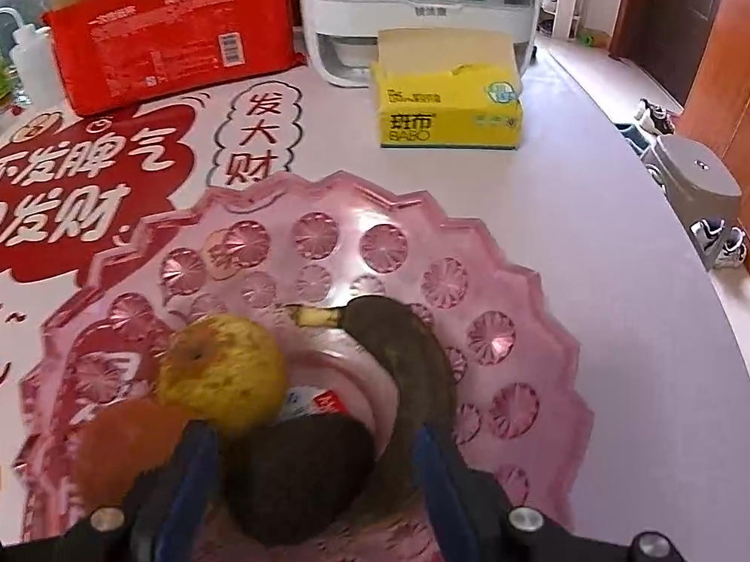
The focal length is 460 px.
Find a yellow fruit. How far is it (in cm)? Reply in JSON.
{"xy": [223, 367], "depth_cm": 20.9}
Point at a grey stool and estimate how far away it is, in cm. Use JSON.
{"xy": [695, 180], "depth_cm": 83.2}
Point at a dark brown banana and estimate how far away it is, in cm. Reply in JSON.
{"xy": [386, 326], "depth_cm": 24.2}
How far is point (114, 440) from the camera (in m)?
0.171
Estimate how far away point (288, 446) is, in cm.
19.8
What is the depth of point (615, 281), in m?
0.297
